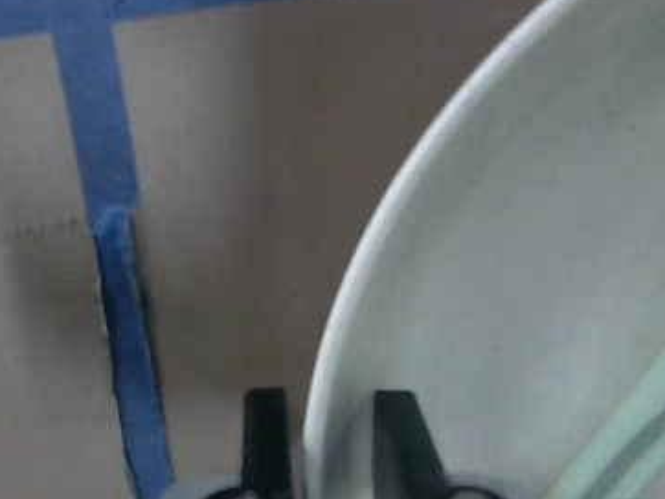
the spot at pixel (529, 389) distance from lens (centimetres) ... 16
3D dist the spot at pixel (94, 98) to the spot at pixel (638, 138) (centimetres) ... 9
the spot at pixel (311, 314) camera depth (centimetres) ... 16
3D dist the spot at pixel (311, 314) to the spot at pixel (98, 261) (centimetres) ... 4
the spot at pixel (642, 13) → the spot at pixel (131, 279) length (centimetres) ... 10
